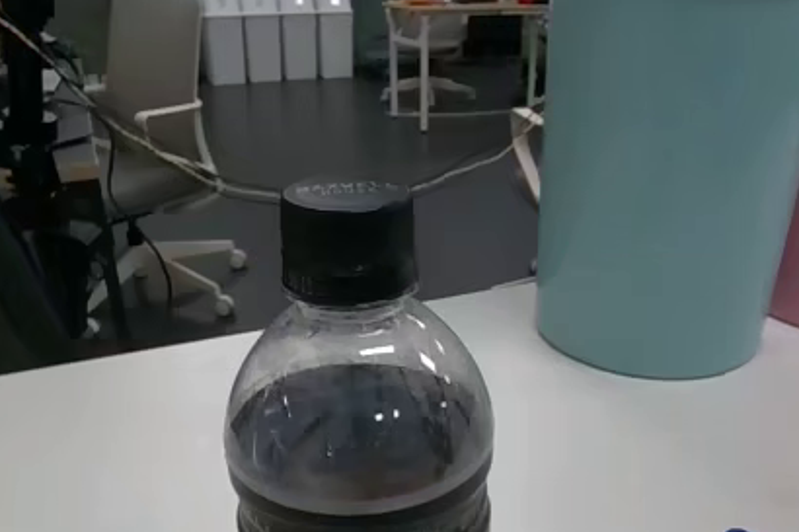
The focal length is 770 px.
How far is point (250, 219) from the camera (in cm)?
331.9
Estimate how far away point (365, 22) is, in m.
6.576
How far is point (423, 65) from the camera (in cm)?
481.6
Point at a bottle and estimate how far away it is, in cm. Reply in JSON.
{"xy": [357, 453], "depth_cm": 16.7}
